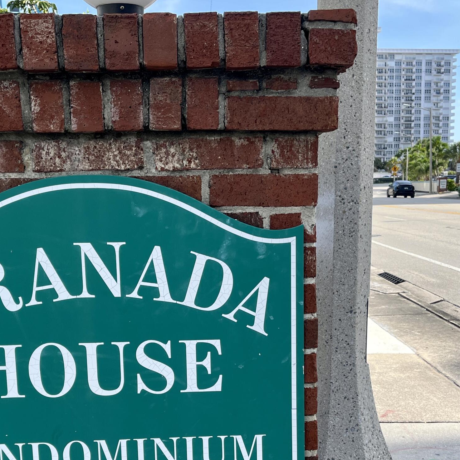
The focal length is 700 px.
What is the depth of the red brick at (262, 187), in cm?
134.6
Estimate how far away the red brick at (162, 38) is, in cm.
130.9
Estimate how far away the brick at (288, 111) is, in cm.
130.8
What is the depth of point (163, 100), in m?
1.314
